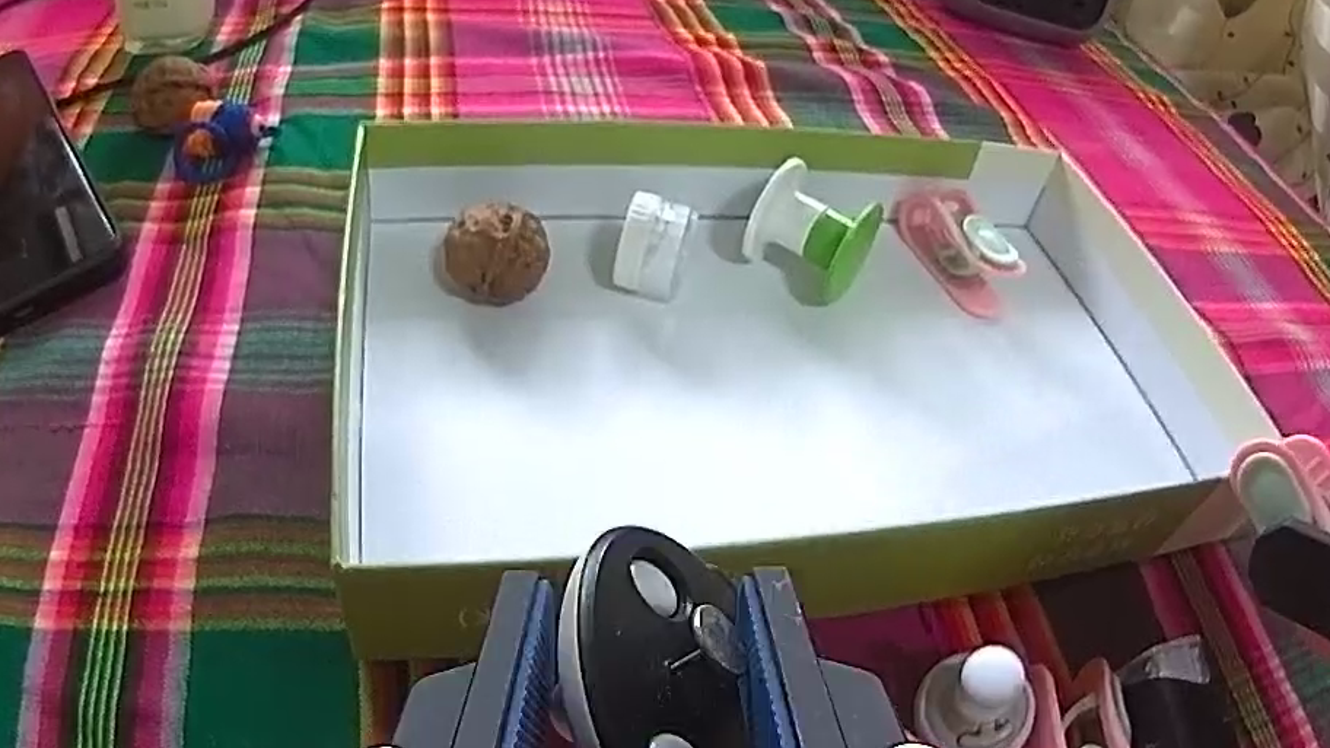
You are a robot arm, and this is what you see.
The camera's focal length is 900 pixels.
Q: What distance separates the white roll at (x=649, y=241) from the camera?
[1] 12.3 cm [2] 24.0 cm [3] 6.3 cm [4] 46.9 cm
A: 2
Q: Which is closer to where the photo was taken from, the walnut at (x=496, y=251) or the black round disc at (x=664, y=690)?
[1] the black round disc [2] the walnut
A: 1
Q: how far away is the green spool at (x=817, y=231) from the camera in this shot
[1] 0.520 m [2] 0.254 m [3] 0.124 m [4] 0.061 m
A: 2
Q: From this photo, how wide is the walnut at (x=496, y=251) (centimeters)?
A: 2.9 cm
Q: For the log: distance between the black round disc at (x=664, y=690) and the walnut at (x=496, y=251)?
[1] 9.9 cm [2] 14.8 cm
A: 2
